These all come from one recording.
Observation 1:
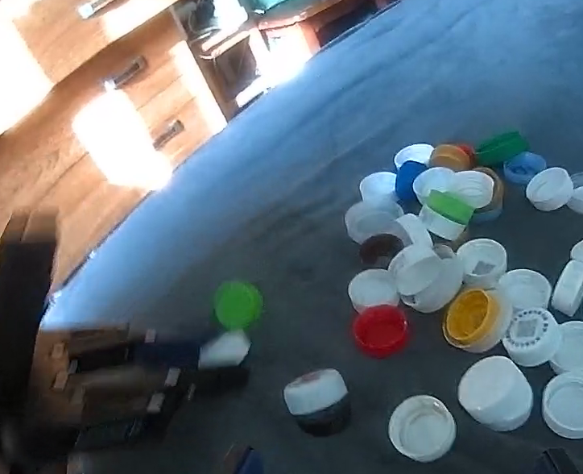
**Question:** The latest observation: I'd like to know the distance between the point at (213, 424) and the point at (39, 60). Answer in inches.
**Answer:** About 33.3 inches

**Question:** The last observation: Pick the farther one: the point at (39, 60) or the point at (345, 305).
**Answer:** The point at (39, 60)

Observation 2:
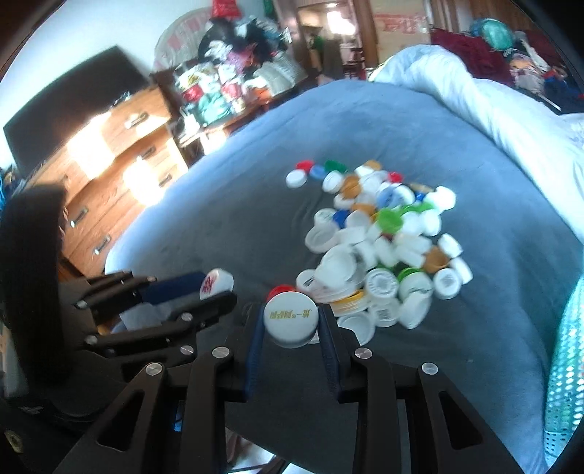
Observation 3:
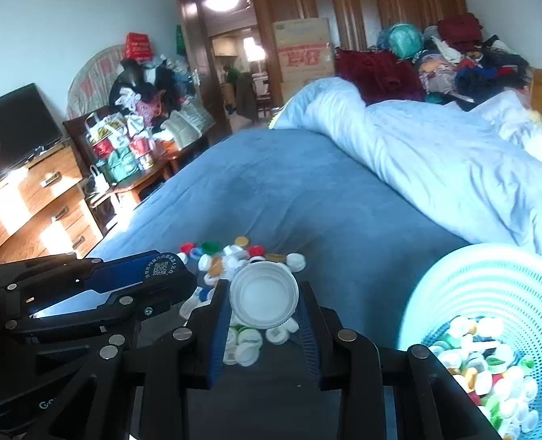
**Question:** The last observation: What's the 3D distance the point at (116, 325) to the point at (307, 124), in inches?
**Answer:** About 50.0 inches

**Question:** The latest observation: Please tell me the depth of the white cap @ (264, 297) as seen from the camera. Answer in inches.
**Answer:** About 4.4 inches

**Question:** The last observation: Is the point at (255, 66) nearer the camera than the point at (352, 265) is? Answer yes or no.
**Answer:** No

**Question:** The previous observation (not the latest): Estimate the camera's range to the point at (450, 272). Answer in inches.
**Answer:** About 7.1 inches

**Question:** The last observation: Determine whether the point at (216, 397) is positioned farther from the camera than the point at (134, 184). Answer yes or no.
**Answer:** No

